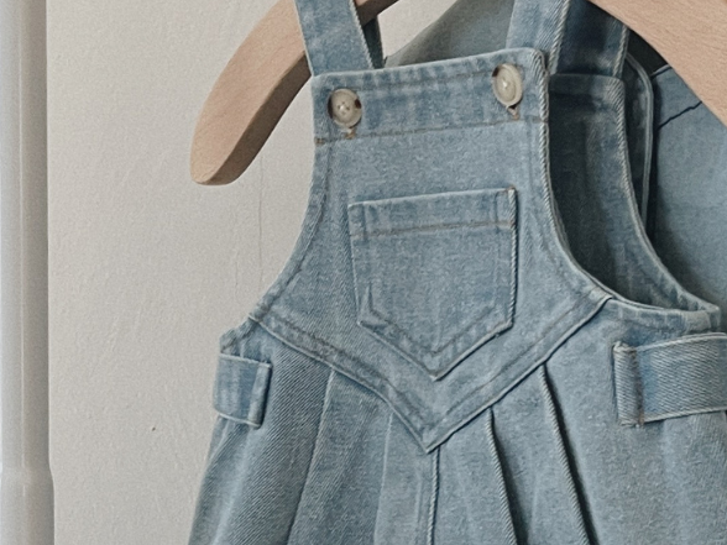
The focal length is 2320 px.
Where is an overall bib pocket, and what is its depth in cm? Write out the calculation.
Pixel: (437, 272)
Opposite edges: (428, 372), (442, 192)
Span in pixels = sqrt((442 - 428)**2 + (372 - 192)**2) = 181 px
Actual span ~ 7.3 cm
Distance from the camera = focal length * actual span / span in pixels = 2320 * 7.3 / 181 = 93.6 cm
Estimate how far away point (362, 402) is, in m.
0.982
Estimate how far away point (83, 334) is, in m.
1.266
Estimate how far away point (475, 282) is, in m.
0.928
